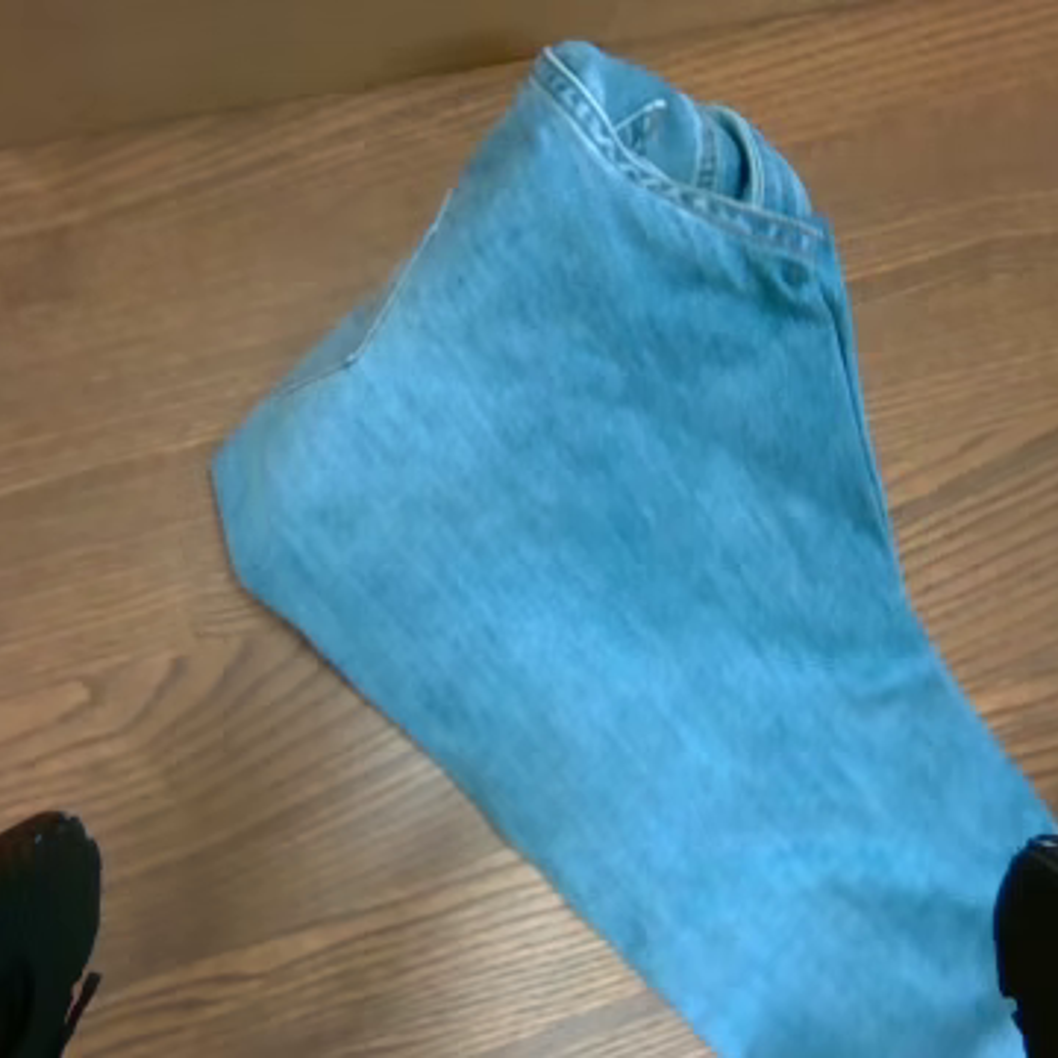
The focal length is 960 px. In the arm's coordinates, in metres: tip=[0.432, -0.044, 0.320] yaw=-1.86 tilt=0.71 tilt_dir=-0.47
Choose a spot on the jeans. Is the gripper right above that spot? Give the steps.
Jeans: pixel (548, 474)
Going straight down, the gripper lands at: (436, 792)
Error right in the image: about 0.041 m
Error up in the image: about 0.132 m
Image right, in the arm's axes = (cos(yaw), sin(yaw)) = (cos(-1.86), sin(-1.86)) = (-0.285, -0.958)
Image up, in the arm's axes = (-sin(yaw), cos(yaw)) = (0.958, -0.285)
Move = error right * image right + error up * image up = 0.041 * (-0.285, -0.958) + 0.132 * (0.958, -0.285) = (0.115, -0.077) m
Target = tip + move = (0.432, -0.044) + (0.115, -0.077) = (0.547, -0.121) m
Length of the move = sqrt(0.115^2 + (-0.077)^2) = 0.138 m
Lined up (within 0.02 m)? 0.138 >= 0.02, so no
